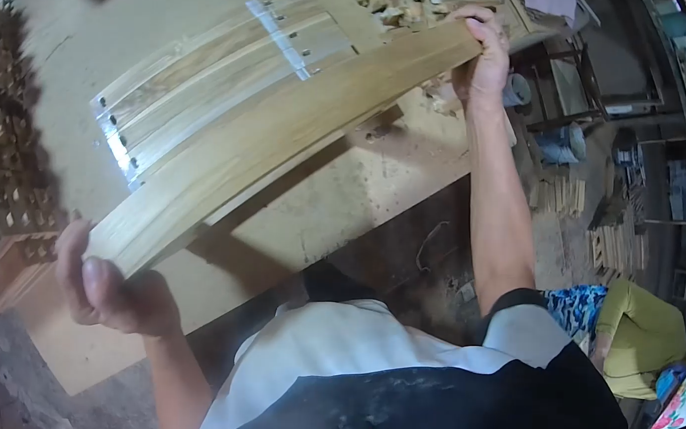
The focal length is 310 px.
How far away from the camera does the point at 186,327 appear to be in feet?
1.514

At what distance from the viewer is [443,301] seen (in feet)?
5.161

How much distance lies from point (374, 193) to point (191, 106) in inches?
14.02

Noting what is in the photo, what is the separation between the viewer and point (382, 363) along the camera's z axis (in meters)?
0.260

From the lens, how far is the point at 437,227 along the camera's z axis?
1.465 meters

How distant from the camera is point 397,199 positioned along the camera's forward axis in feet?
1.912

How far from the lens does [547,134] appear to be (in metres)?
1.890

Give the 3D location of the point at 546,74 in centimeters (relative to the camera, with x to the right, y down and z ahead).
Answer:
(167.6, -118.8, 192.2)

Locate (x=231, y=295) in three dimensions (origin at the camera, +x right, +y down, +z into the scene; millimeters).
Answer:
(-190, 136, 486)

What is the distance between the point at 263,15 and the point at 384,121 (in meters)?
0.309

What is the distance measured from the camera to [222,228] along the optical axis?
0.481 meters

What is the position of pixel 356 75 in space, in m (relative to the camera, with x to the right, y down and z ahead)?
(0.012, -0.113, 0.231)

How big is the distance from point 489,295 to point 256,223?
0.375 metres

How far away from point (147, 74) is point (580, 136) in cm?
247.7

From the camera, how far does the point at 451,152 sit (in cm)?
62.4

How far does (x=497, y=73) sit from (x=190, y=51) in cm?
45.7

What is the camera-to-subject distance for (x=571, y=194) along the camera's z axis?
1.732 metres
